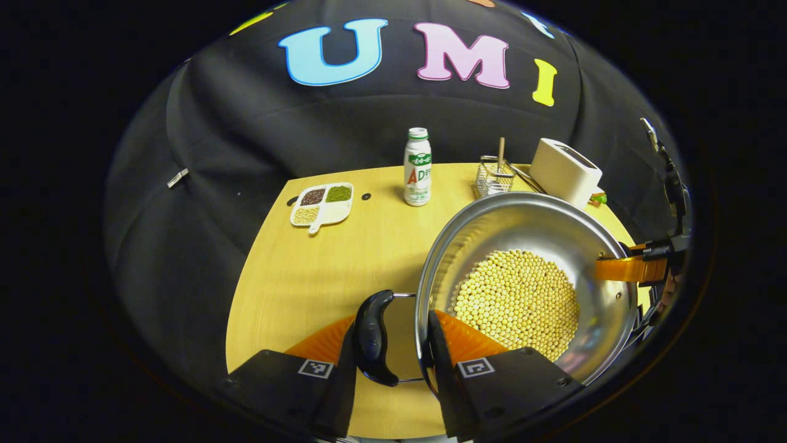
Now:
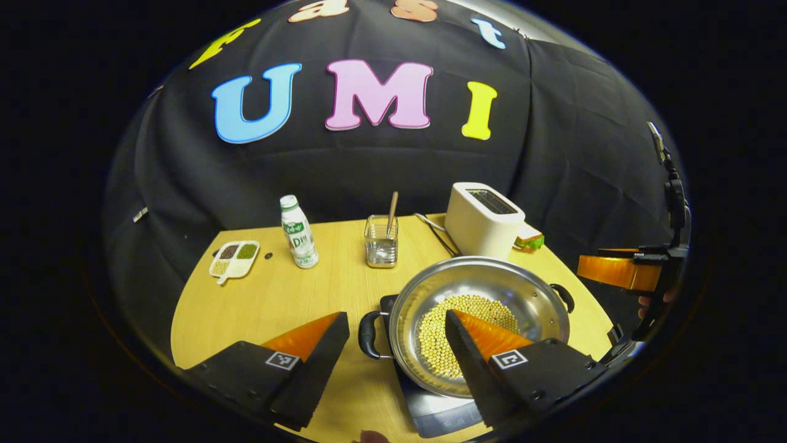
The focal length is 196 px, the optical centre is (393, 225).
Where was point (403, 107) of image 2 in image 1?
[487, 70]
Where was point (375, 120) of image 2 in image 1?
[464, 76]
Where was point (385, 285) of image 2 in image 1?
hidden
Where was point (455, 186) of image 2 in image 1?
[542, 140]
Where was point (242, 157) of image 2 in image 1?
[323, 99]
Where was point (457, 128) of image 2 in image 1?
[529, 93]
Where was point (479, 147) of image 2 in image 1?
[546, 112]
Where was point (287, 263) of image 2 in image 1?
[394, 202]
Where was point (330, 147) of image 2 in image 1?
[422, 95]
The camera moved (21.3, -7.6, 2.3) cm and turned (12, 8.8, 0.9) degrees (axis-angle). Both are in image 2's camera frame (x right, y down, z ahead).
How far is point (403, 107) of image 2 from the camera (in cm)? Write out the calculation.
Same point in image 1: (487, 70)
Lens distortion: too large to triangulate
Depth: about 55.8 cm
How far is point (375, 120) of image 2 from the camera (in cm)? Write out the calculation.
Same point in image 1: (464, 76)
Lens distortion: too large to triangulate
Depth: about 57.1 cm
